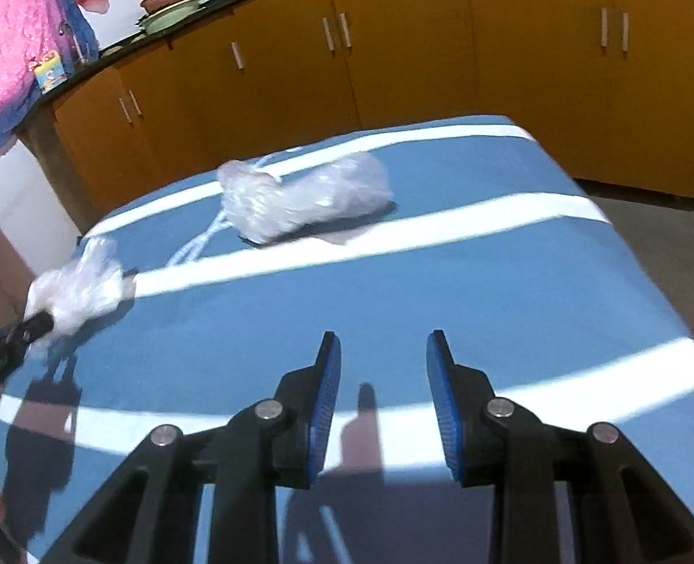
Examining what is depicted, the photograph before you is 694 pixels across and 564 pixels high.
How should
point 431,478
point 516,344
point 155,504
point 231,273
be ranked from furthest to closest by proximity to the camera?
point 231,273
point 516,344
point 431,478
point 155,504

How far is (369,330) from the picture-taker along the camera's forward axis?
184mm

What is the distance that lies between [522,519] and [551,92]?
1.00 m

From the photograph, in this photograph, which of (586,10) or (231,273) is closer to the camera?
(231,273)

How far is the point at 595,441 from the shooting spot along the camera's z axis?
0.06 metres

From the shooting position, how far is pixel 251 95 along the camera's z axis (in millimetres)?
1126

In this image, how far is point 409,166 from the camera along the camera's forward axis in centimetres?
28.0

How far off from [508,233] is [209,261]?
0.715ft

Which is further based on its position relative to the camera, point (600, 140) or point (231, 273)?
point (600, 140)

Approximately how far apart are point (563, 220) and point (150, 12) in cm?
205.1

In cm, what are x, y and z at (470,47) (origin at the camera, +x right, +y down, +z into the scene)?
(30.9, -60.6, 72.9)

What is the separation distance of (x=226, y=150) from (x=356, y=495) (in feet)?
4.97

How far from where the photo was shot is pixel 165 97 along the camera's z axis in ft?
3.75

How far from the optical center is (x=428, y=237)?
0.22m

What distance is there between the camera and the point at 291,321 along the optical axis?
20.3 centimetres

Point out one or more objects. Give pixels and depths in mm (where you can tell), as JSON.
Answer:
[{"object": "white cord", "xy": [195, 239]}, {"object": "table", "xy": [501, 283], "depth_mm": 180}]

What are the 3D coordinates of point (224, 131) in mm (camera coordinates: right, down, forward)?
(-519, -606, 1309)

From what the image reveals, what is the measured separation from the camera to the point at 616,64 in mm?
566
